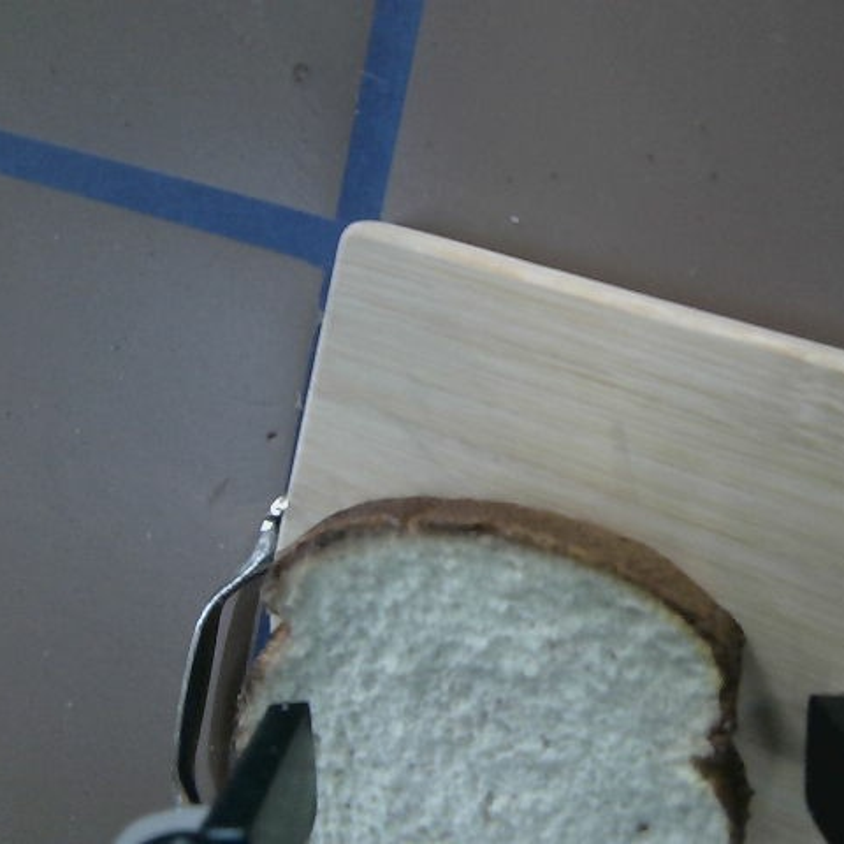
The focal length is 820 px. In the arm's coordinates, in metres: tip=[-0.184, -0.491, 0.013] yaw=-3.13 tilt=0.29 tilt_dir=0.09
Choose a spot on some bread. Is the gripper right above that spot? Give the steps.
Bread: at (509, 704)
Going straight down, the gripper lands at: (554, 718)
Offset right in the image ≈ -0.007 m
Offset up in the image ≈ 0.007 m
Image right, in the arm's axes = (cos(yaw), sin(yaw)) = (cos(-3.13), sin(-3.13)) = (-1.000, -0.012)
Image up, in the arm's axes = (-sin(yaw), cos(yaw)) = (0.012, -1.000)
Move = offset right * image right + offset up * image up = -0.007 * (-1.000, -0.012) + 0.007 * (0.012, -1.000) = (0.007, -0.007) m
Goal = tip + move = (-0.184, -0.491) + (0.007, -0.007) = (-0.177, -0.498) m
Distance to move = sqrt(0.007^2 + (-0.007)^2) = 0.010 m
Lined up (within 0.02 m)? 0.010 < 0.02, so yes
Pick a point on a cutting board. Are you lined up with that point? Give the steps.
Cutting board: at (632, 405)
Going straight down, the gripper lands at: (554, 718)
Offset right in the image ≈ 0.015 m
Offset up in the image ≈ 0.062 m
Image right, in the arm's axes = (cos(yaw), sin(yaw)) = (cos(-3.13), sin(-3.13)) = (-1.000, -0.012)
Image up, in the arm's axes = (-sin(yaw), cos(yaw)) = (0.012, -1.000)
Move = offset right * image right + offset up * image up = 0.015 * (-1.000, -0.012) + 0.062 * (0.012, -1.000) = (-0.014, -0.062) m
Goal = tip + move = (-0.184, -0.491) + (-0.014, -0.062) = (-0.198, -0.553) m
Distance to move = sqrt((-0.014)^2 + (-0.062)^2) = 0.064 m
Lined up (within 0.02 m)? 0.064 >= 0.02, so no
